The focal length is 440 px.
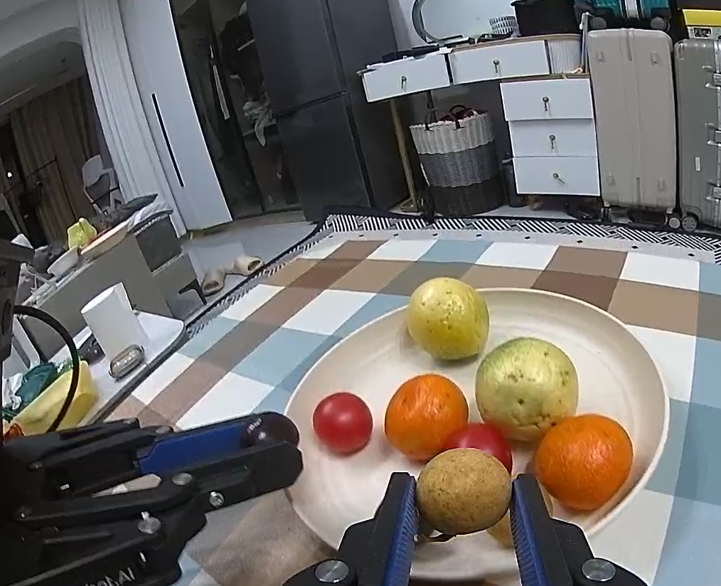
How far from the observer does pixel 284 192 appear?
2684 mm

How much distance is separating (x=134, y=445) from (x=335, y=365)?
0.14 metres

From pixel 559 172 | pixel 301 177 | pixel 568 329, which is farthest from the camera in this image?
pixel 301 177

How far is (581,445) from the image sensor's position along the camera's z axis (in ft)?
0.46

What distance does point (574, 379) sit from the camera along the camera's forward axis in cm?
17.0

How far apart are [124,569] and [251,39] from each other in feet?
8.73

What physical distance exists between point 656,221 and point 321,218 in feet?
5.42

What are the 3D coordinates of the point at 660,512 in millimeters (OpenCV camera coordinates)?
(122, 88, 132)

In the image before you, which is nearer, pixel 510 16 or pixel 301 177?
pixel 510 16

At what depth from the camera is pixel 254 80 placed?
231.1 centimetres

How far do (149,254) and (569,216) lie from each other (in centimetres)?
172.1

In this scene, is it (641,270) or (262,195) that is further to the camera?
(262,195)

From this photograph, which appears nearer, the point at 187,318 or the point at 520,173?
the point at 520,173

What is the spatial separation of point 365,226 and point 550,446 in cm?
198.9

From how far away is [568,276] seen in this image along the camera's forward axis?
12.65 inches

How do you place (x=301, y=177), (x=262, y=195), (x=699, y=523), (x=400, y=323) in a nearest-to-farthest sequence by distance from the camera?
1. (x=699, y=523)
2. (x=400, y=323)
3. (x=301, y=177)
4. (x=262, y=195)

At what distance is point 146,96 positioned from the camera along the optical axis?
2.93 meters

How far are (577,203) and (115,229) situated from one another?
167.4 centimetres

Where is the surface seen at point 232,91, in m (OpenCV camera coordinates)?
(-0.842, -1.267, 2.447)

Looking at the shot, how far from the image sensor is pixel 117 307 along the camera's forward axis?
684 mm

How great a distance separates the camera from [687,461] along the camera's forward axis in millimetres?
147

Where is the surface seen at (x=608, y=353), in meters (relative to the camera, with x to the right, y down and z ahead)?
(0.135, 0.030, 0.211)

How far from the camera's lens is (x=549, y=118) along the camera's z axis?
1434 millimetres
